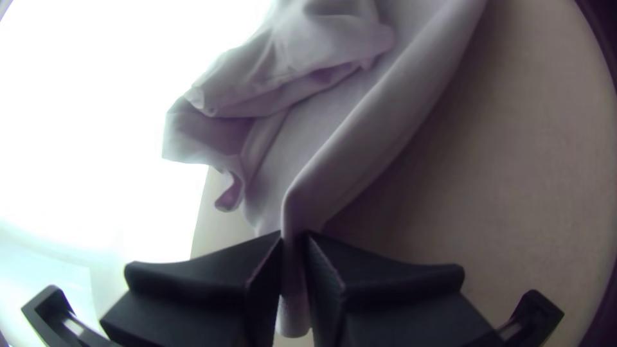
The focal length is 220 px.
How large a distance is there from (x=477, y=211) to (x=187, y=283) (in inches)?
4.39

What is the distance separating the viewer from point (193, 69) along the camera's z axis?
41.9cm

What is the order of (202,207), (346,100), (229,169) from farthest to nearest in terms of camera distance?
(202,207), (229,169), (346,100)

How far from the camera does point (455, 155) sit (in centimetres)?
8.8

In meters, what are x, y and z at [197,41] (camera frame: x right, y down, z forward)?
(-0.223, -0.319, 0.413)

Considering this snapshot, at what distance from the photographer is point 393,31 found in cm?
11.6

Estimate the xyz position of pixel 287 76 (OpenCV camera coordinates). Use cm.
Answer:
(-0.4, -7.6, 15.4)

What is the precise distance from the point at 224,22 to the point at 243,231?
50.8 centimetres

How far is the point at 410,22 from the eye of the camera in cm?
11.1

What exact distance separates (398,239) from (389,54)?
116mm

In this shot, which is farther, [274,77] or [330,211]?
[274,77]

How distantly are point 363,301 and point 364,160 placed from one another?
0.07m

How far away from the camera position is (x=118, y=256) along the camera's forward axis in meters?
0.36

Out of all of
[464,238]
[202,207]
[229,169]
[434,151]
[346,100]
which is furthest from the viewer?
[202,207]

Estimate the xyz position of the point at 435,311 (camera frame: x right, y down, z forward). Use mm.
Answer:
(31, 29, 34)

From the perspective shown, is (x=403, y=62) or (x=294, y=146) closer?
(x=403, y=62)

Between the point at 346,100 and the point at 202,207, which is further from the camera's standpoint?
the point at 202,207

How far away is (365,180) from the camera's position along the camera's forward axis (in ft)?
0.36

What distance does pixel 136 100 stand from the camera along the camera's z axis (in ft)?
1.19

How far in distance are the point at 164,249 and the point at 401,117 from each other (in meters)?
0.51

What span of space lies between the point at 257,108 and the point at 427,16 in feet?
0.51

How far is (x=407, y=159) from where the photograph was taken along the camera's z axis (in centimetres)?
10.8

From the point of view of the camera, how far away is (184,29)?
0.39 m
